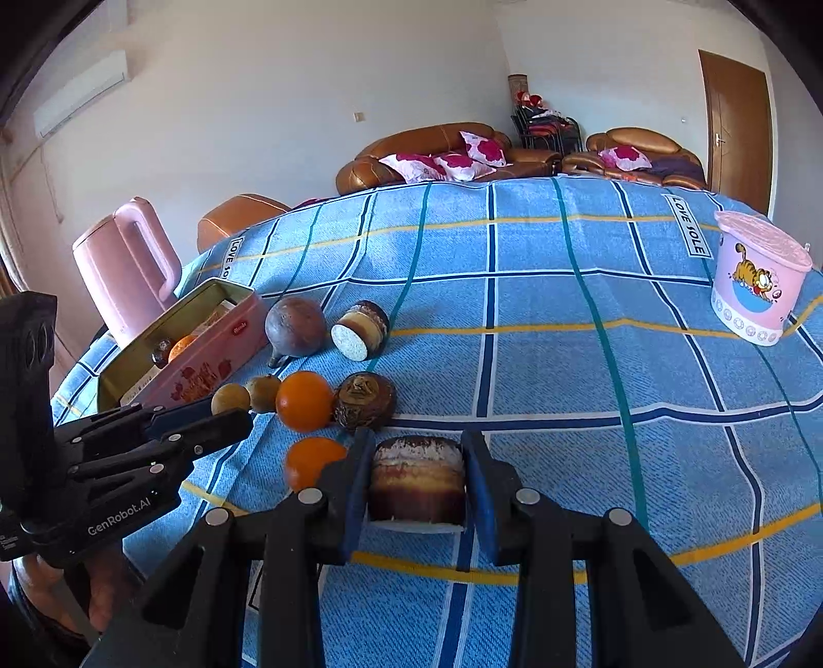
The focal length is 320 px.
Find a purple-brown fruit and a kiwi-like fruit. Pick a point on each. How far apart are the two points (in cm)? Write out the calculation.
Purple-brown fruit: at (296, 323), depth ~ 21.2 cm
Kiwi-like fruit: at (261, 388), depth ~ 19.0 cm
Difference in the image plane ~ 4.8 cm
Depth difference = 21.2 - 19.0 = 2.2 cm
Distance = sqrt(difference in the image plane**2 + depth difference**2) = sqrt(4.8**2 + 2.2**2) = 5.3 cm
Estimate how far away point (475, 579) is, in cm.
10.2
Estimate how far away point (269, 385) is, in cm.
19.3
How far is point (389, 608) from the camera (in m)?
0.098
